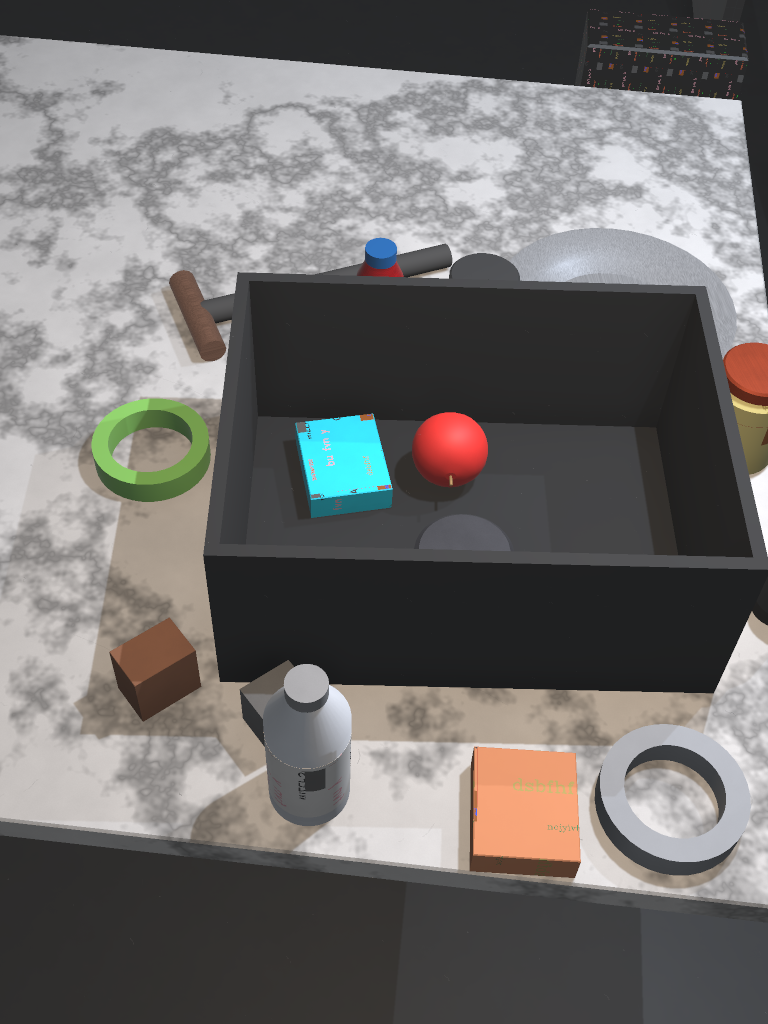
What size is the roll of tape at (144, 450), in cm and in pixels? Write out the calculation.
True size: about 10.3 cm
Edge pixels: (93, 457), (209, 442)
Size in pixels = sqrt((209 - 93)^2 + (457 - 442)^2) = 117 px
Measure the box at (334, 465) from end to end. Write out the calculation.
True size: about 7.3 cm
Edge pixels: (302, 470), (384, 459)
Size in pixels = sqrt((384 - 302)^2 + (470 - 459)^2) = 83 px
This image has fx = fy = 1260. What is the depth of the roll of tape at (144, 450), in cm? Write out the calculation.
Depth = focal length * true size / size in pixels = 1260 * 10.3 / 117 = 110.9 cm
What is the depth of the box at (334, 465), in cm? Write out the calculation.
Depth = focal length * true size / size in pixels = 1260 * 7.3 / 83 = 110.8 cm
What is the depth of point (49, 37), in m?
3.065
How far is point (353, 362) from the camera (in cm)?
113.7
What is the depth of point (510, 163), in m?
1.460
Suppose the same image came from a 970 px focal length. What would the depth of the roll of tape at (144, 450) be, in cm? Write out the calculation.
Depth = focal length * true size / size in pixels = 970 * 10.3 / 117 = 85.4 cm
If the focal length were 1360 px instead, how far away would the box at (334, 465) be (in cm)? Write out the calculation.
Depth = focal length * true size / size in pixels = 1360 * 7.3 / 83 = 119.6 cm
